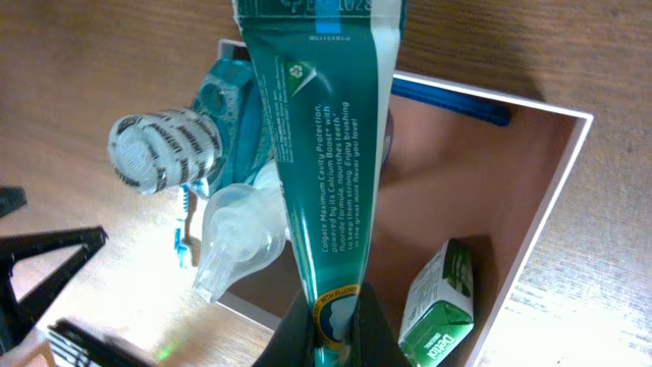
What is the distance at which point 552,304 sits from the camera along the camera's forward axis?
0.820ft

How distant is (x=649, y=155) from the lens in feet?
0.67

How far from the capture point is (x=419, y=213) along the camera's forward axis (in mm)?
270

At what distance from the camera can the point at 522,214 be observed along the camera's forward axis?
19.2cm

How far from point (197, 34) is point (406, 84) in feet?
0.67

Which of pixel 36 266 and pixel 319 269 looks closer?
pixel 319 269

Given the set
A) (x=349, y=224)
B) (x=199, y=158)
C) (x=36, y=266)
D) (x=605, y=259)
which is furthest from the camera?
(x=36, y=266)

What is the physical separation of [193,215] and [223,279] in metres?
0.26

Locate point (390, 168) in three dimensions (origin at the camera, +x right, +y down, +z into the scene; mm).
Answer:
(55, -11, 269)

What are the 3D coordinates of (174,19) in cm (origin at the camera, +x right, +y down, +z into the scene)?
(-14.1, -15.5, 31.3)

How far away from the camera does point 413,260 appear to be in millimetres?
283

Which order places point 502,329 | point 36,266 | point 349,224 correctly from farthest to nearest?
point 36,266 → point 502,329 → point 349,224

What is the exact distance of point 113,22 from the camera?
34.3cm

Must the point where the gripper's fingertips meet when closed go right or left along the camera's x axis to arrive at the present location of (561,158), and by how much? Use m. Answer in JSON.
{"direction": "right", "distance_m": 0.112}

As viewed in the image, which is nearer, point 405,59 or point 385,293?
point 405,59

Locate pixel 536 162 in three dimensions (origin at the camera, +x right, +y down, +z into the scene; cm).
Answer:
(14.2, -1.3, 21.8)

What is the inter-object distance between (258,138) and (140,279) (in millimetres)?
389

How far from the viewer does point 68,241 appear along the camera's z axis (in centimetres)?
21.1

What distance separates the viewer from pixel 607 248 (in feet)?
0.74

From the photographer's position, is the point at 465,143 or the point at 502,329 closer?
the point at 465,143

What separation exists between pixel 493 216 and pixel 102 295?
54.8 cm

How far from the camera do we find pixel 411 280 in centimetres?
28.8

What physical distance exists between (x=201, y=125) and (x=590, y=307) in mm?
291

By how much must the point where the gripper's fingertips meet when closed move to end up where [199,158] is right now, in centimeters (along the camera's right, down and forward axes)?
(-5.2, -4.5, 4.4)

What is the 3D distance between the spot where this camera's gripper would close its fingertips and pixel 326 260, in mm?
34

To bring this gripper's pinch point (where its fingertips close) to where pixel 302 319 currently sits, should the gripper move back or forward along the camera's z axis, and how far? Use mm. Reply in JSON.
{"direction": "back", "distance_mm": 22}

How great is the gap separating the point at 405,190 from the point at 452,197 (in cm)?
3.6
